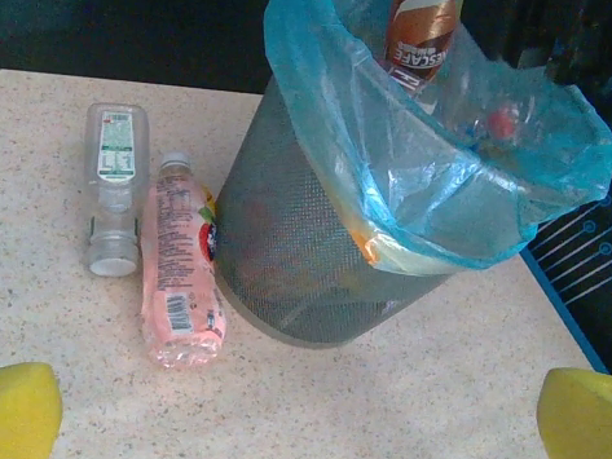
distance camera point x=440, y=366
Use centimetres.
Close to 56.4 cm.
Compare the depth of point x=462, y=65 and point x=533, y=291; which is closer to the camera?
Point x=462, y=65 is nearer the lens.
depth from camera for point x=326, y=313
Use centimetres.
44.8 cm, roughly.
